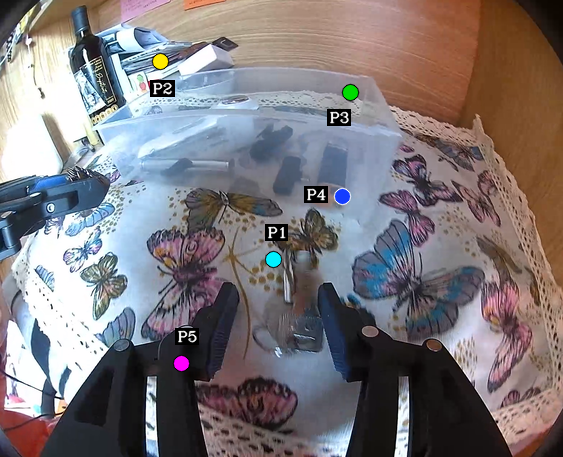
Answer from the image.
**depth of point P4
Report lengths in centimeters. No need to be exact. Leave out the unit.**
15

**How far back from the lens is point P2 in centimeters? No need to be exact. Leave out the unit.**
24

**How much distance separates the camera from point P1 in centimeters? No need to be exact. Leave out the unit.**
14

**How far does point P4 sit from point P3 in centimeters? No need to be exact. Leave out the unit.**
16

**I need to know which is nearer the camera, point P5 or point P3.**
point P5

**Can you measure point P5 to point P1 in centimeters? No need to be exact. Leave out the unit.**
9

